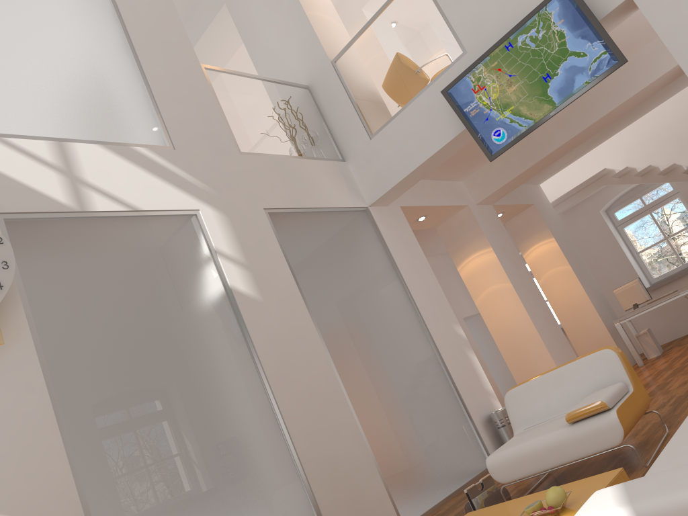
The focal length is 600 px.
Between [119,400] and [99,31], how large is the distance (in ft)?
10.9

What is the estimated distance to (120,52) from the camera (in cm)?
528

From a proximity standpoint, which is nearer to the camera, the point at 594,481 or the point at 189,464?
the point at 594,481

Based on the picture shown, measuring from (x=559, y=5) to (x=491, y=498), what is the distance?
12.7 feet

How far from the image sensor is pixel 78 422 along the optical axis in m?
3.50

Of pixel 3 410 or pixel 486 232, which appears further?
pixel 486 232

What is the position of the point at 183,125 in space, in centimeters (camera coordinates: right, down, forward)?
(-144, -118, 532)

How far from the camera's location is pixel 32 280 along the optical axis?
147 inches

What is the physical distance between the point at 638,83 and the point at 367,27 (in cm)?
326

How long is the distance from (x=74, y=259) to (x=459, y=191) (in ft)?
18.5

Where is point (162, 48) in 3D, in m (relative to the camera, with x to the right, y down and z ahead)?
(-1.73, -1.99, 5.66)

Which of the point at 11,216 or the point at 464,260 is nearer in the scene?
the point at 11,216

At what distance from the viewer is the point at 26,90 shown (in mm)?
4427

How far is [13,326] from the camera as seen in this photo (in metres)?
3.51

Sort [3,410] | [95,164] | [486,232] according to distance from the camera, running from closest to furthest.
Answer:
1. [3,410]
2. [95,164]
3. [486,232]

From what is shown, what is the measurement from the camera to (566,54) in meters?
4.96

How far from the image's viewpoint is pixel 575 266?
983 centimetres

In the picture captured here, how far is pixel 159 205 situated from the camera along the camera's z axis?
4.69 meters

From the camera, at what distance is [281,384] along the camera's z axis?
4.60 m

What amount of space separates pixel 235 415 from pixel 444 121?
3492mm

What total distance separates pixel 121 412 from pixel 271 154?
3.09 meters

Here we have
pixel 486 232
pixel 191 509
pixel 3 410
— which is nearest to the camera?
pixel 3 410

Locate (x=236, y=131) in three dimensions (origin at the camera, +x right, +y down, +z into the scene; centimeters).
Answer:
(-105, -123, 580)
